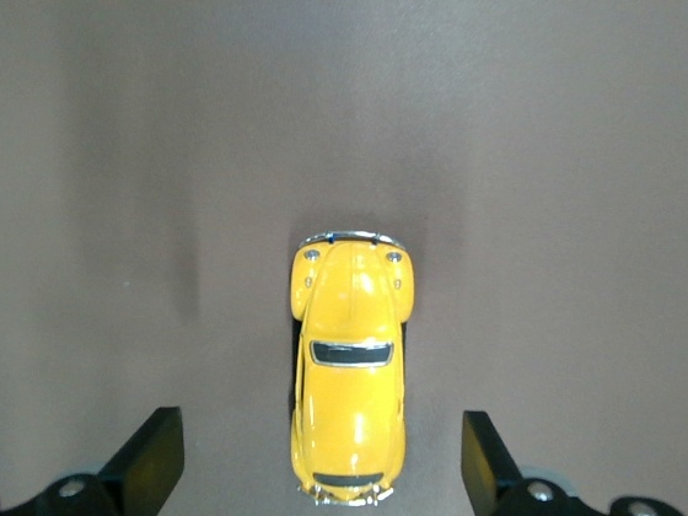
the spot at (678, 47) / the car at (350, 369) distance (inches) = 7.1
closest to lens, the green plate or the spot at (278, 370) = green plate not visible
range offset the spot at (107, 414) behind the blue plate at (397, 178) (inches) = no blue plate visible
